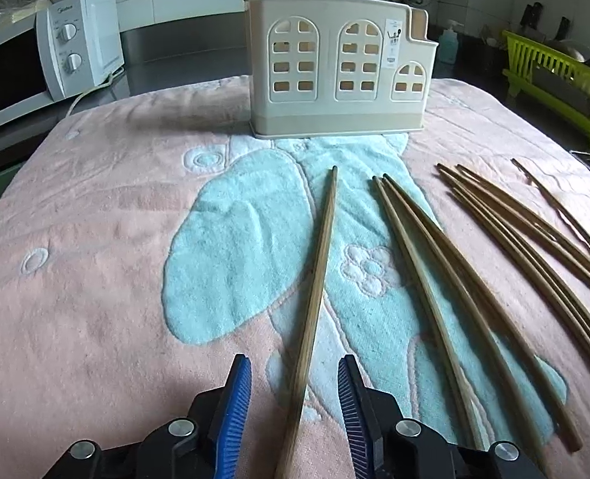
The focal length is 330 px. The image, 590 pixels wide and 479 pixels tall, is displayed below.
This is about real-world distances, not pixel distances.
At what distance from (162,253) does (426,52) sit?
1.030 feet

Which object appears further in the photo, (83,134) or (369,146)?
(83,134)

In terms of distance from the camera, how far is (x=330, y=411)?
0.13 metres

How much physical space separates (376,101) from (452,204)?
0.455ft

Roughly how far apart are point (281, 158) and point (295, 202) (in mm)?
68

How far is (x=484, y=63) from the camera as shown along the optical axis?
2.857ft

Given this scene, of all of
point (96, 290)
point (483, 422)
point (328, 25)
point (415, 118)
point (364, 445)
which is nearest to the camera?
point (364, 445)

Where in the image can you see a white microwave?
(21, 70)

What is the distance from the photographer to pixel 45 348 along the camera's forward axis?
0.14 m

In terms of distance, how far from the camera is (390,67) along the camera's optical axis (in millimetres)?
293

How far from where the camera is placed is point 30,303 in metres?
0.16

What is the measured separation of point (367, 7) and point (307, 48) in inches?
2.74

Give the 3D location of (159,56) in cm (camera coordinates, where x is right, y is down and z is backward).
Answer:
(-41.9, -59.0, -88.0)

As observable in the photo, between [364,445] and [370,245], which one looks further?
[370,245]

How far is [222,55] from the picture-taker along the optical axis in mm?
803

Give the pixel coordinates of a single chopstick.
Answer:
[317,297]

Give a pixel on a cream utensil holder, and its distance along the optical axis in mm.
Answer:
(336,70), 285 mm

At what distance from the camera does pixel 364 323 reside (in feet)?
0.54

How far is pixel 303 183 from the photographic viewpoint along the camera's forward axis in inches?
10.10

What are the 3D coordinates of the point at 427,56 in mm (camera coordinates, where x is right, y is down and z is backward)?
(137, -198, -295)
